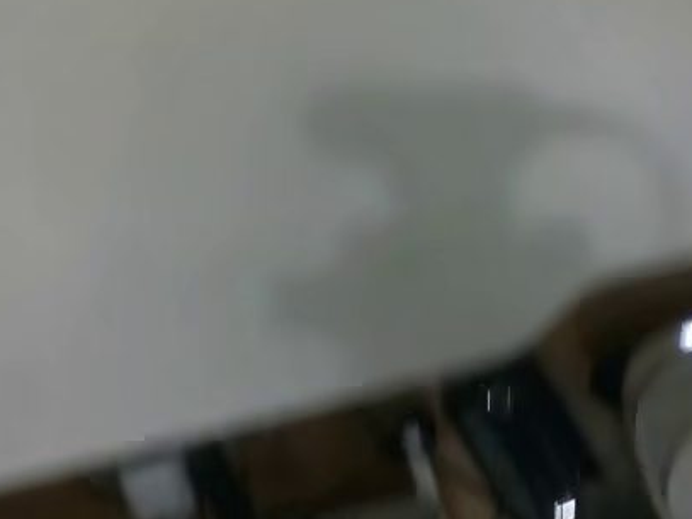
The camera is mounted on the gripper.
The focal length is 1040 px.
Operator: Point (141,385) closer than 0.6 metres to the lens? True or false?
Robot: true
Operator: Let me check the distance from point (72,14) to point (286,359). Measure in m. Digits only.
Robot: 0.18
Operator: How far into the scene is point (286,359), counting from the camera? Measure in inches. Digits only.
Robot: 19
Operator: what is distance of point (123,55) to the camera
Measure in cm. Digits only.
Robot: 48
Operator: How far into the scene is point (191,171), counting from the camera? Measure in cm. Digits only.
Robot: 48
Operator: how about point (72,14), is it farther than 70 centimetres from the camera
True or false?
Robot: false
